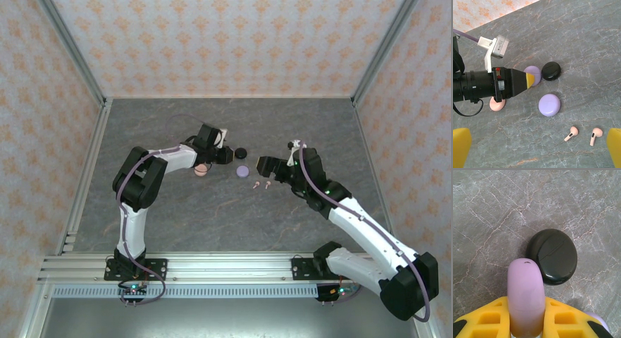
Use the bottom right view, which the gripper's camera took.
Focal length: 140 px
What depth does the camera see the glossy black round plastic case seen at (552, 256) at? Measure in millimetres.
~113 millimetres
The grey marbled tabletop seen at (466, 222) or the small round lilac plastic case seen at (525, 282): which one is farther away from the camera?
the grey marbled tabletop
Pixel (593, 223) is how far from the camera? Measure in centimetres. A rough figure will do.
~18 centimetres
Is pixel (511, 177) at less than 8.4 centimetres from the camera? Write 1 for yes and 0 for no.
0
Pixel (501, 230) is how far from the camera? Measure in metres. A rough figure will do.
~0.11 metres
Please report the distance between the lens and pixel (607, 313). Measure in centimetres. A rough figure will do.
~17 centimetres
